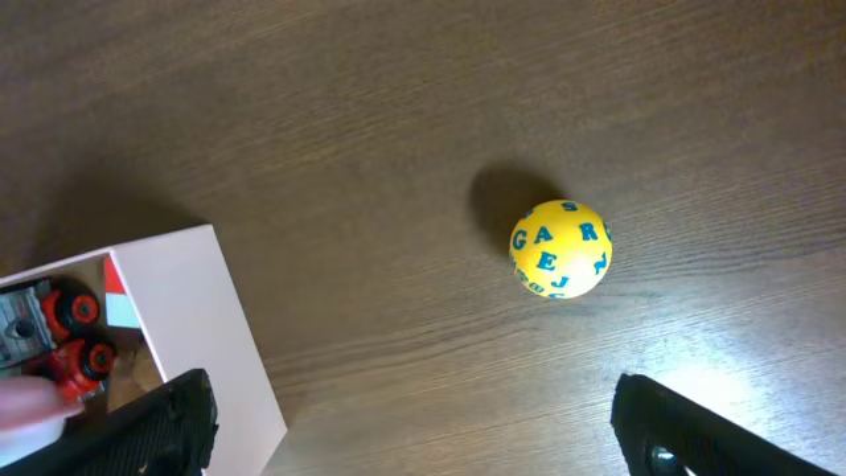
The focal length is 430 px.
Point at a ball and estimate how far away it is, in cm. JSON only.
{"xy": [559, 253], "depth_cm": 26.1}
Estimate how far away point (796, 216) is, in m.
0.309
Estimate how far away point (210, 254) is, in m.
0.328
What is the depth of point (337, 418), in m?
0.359
